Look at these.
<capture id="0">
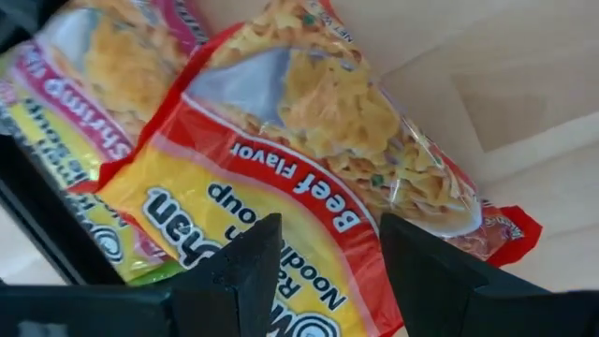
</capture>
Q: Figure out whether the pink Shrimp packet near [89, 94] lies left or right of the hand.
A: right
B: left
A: B
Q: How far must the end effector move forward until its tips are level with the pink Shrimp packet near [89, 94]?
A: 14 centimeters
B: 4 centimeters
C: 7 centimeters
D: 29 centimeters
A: B
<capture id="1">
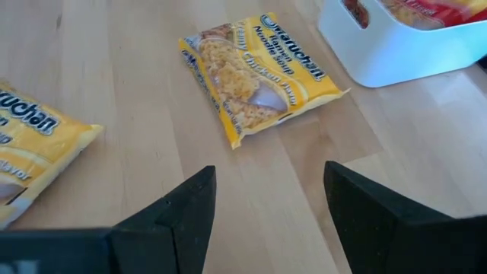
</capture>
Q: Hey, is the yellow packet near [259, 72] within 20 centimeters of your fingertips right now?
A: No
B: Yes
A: B
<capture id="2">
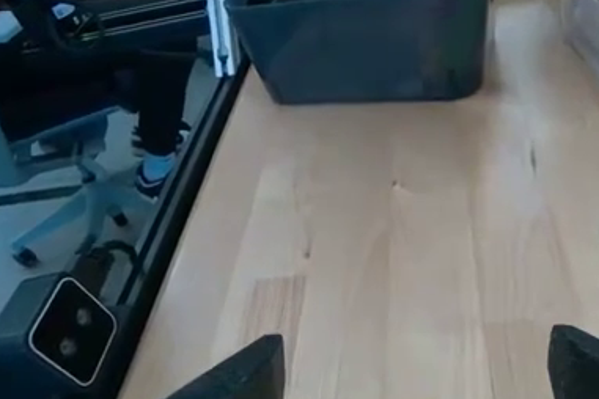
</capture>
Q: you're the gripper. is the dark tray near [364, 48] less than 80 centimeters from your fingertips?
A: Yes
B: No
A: A
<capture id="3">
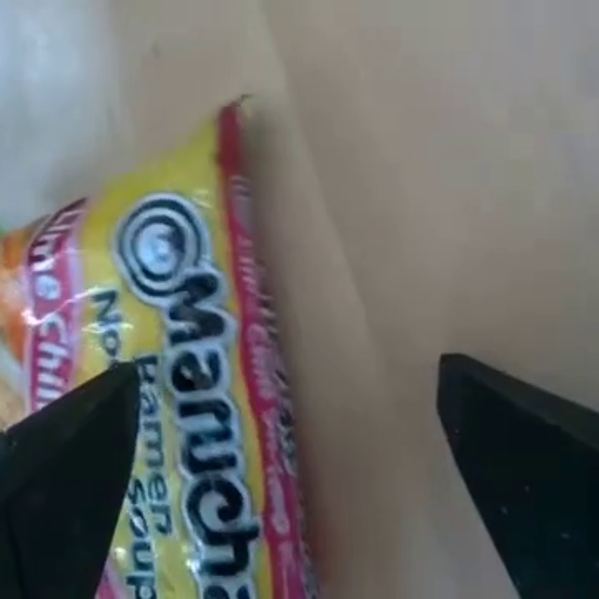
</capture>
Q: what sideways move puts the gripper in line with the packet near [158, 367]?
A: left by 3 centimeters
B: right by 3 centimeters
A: A
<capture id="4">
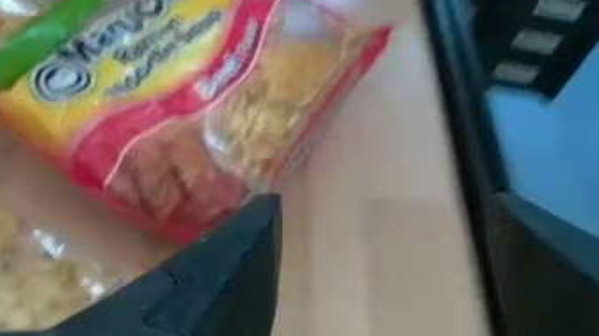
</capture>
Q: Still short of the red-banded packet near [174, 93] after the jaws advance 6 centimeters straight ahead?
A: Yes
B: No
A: A
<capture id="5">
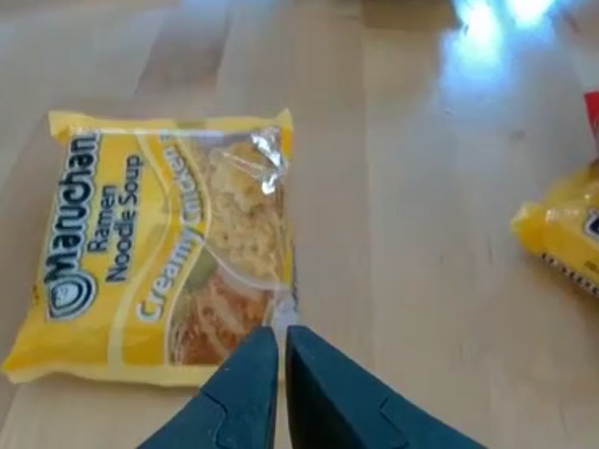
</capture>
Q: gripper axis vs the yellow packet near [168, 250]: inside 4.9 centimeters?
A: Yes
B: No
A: A
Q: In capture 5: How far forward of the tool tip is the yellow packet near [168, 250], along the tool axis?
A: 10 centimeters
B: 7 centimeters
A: A
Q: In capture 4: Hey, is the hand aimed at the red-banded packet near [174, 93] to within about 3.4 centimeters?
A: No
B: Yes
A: A
